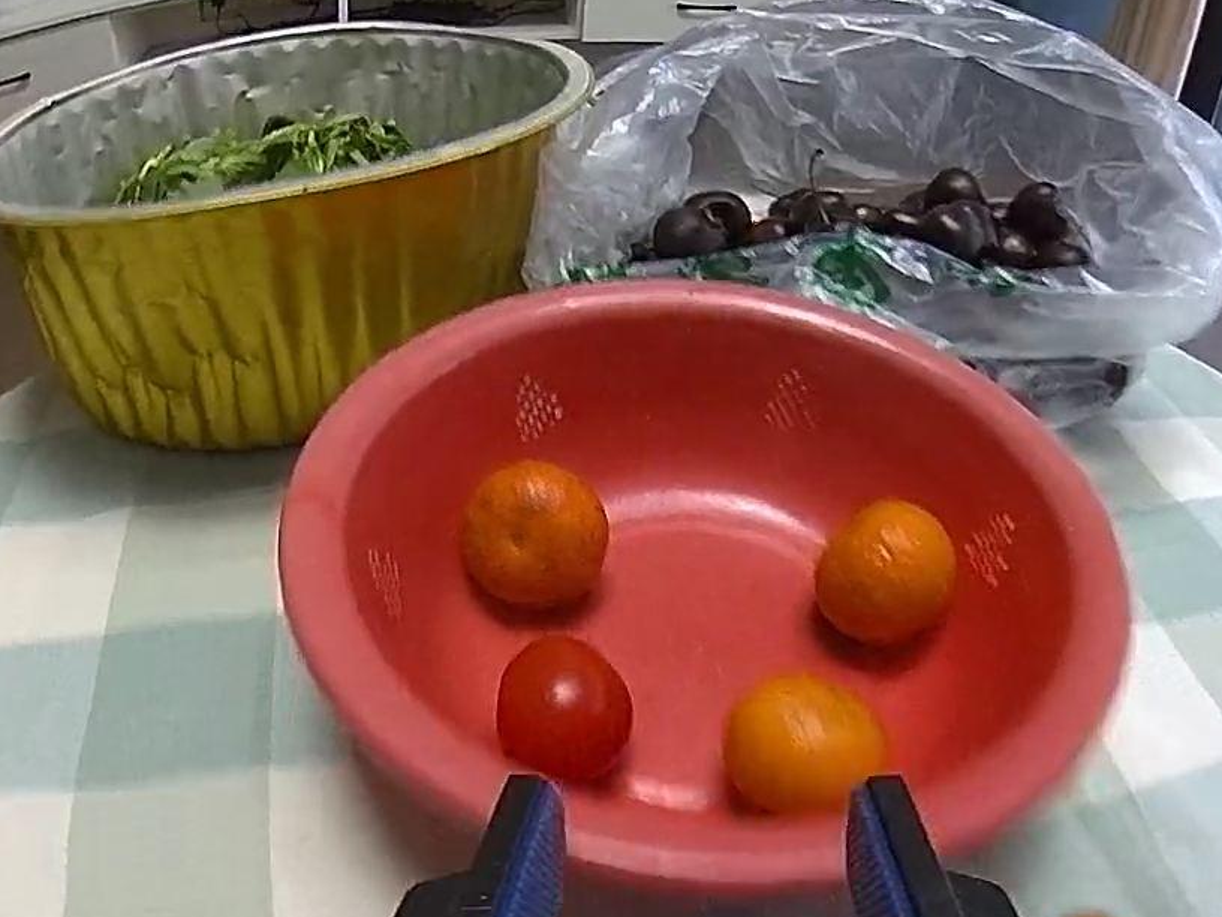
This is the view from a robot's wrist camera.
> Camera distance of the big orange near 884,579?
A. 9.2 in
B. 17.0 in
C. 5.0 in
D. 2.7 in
A
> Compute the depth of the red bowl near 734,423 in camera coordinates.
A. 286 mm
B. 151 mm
A
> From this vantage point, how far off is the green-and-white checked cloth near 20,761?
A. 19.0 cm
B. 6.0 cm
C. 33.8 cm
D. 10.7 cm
A
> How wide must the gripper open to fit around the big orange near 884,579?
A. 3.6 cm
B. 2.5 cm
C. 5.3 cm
A
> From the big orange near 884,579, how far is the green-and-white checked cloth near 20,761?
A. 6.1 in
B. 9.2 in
B
